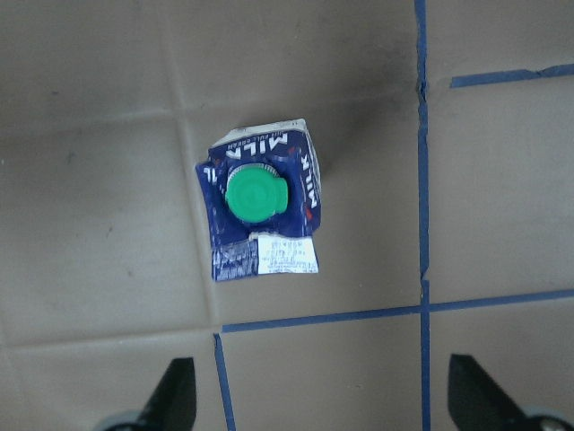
how far away is point x=500, y=328 from the camera in this shot
A: 25.7 centimetres
B: 163.5 centimetres
C: 47.6 centimetres
D: 88.2 centimetres
=> C
How far does the camera sit from point x=86, y=23?
A: 223.2 centimetres
B: 69.0 centimetres
C: 124.1 centimetres
D: 38.3 centimetres
=> D
Calculate the distance from point x=299, y=37 to point x=53, y=80.
A: 15.1 centimetres
B: 23.8 centimetres
C: 37.4 centimetres
D: 9.6 centimetres
=> B
